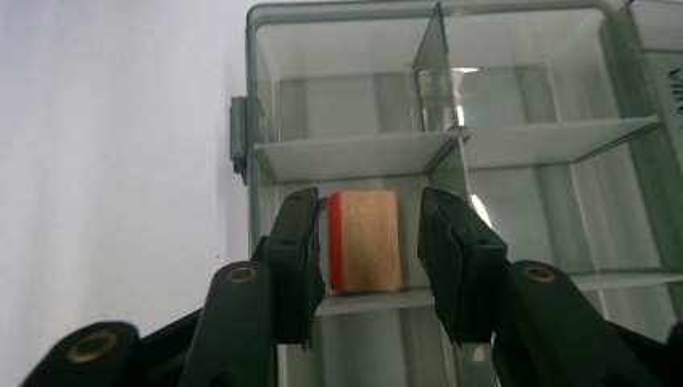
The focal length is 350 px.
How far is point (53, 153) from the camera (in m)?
0.146
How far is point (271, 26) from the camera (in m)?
0.116
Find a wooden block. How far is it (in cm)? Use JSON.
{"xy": [363, 210], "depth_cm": 11.1}
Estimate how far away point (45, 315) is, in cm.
13.2
